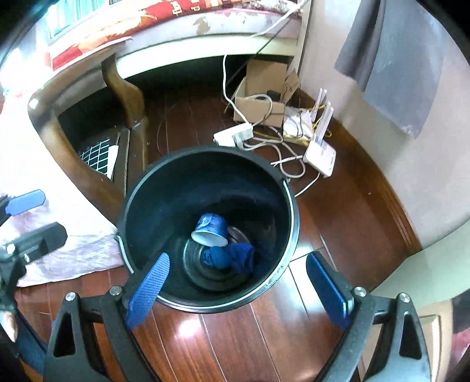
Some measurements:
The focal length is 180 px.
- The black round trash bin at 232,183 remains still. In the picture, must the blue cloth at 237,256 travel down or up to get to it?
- Up.
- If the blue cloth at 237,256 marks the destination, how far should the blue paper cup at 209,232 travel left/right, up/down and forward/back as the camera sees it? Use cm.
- 6.1 cm to the right; 5.8 cm down; 1.4 cm forward.
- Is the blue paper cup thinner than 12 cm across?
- Yes.
